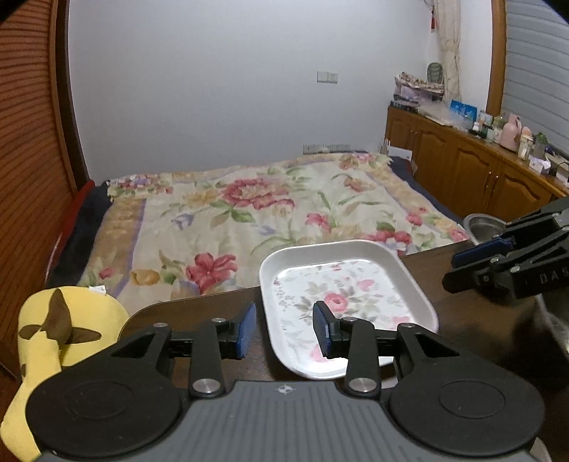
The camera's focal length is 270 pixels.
A string stretched from pixel x=424, y=200 to pixel x=264, y=136 would measure 130.5 centimetres.
The camera is separated from pixel x=472, y=325 by 22.0 centimetres.
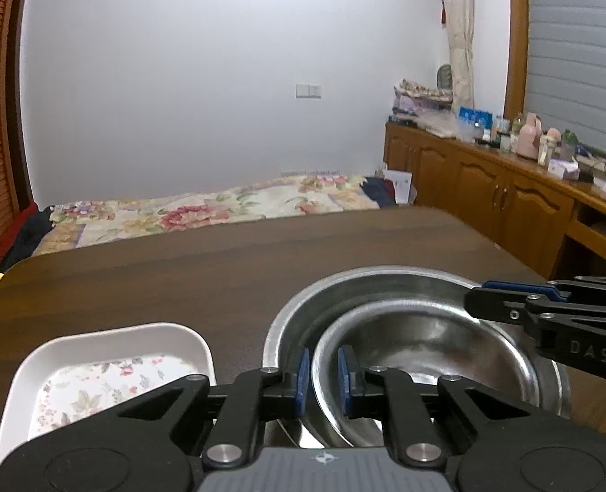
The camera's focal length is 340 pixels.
A string stretched from pixel x=127, y=102 to pixel x=598, y=224 would measure 251.1 centimetres.
The camera is separated from pixel x=510, y=46 by 146.8 centimetres.
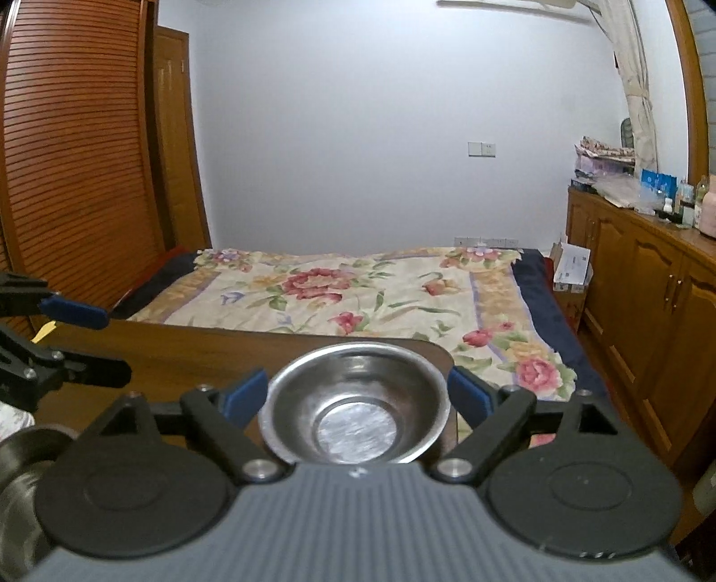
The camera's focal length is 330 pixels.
A string stretched from pixel x=124, y=225 to pixel x=245, y=453 would measure 137.7 centimetres.
The camera is separated from pixel x=245, y=453 by 6.3 centimetres.
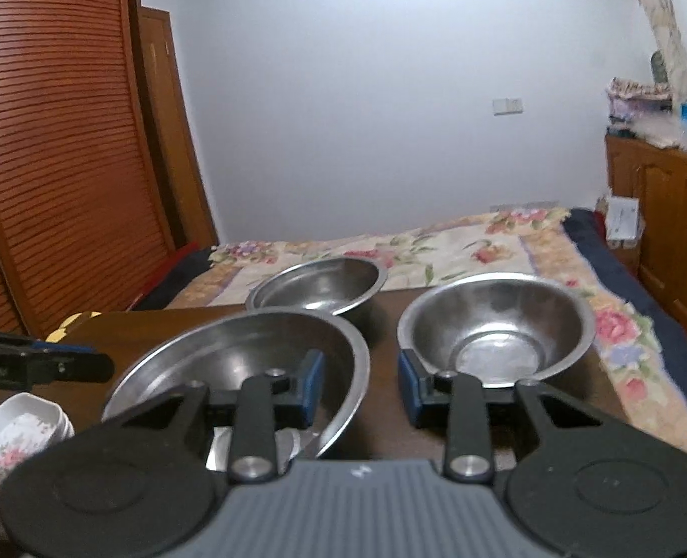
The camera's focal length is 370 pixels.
A string stretched from pixel x=442, y=35 to pixel x=638, y=35 would measure 122.0 centimetres.
The camera is separated from pixel x=267, y=353 by 26.2 centimetres.
